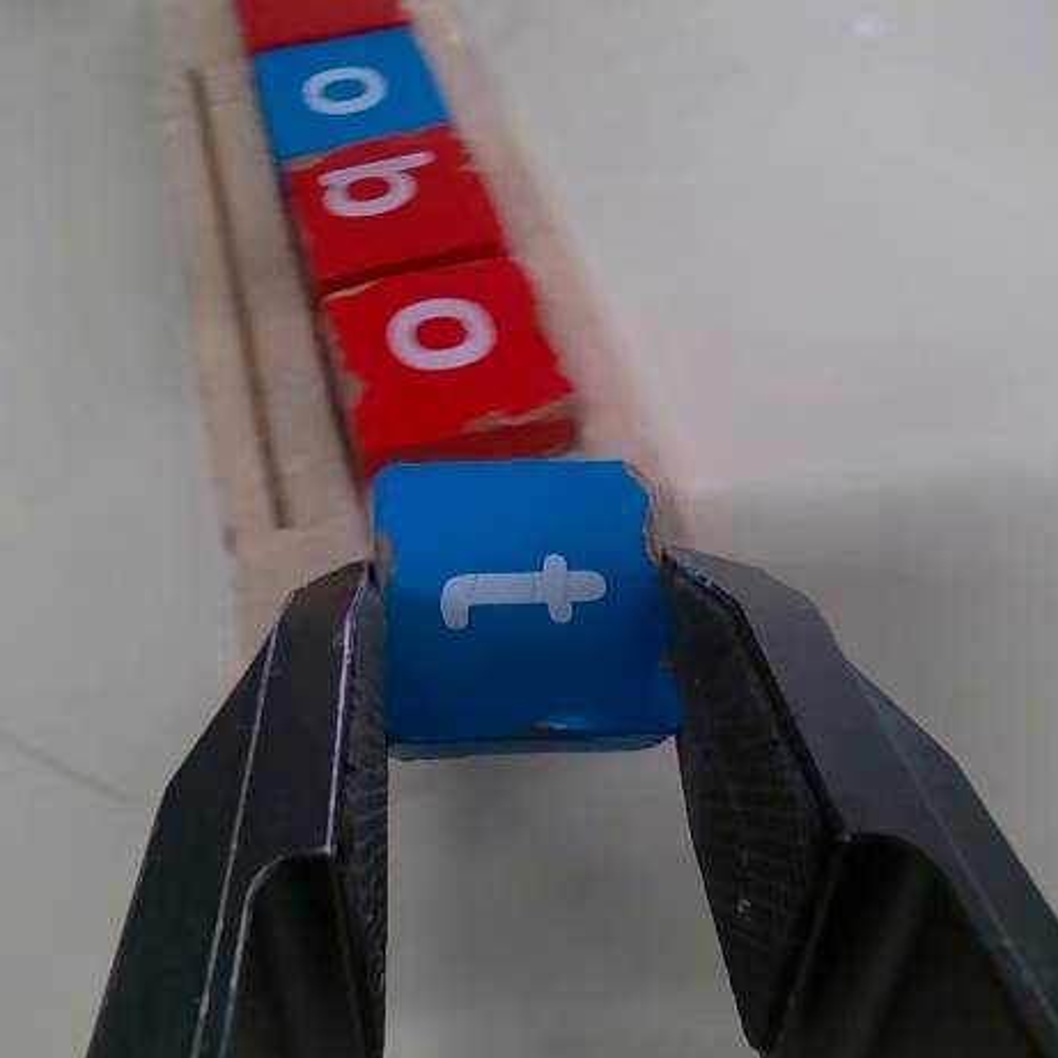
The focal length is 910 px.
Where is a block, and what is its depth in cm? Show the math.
Location: (389, 205)
Edges: (300, 227), (486, 187)
Span in the image = √((486 − 300)² + (227 − 187)²) = 190 px
Real span ≈ 3.1 cm
Distance = focal length × real span ÷ span in the image = 910 × 3.1 ÷ 190 = 14.8 cm
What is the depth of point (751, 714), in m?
0.069
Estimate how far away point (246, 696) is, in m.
0.071
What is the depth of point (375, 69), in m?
0.163
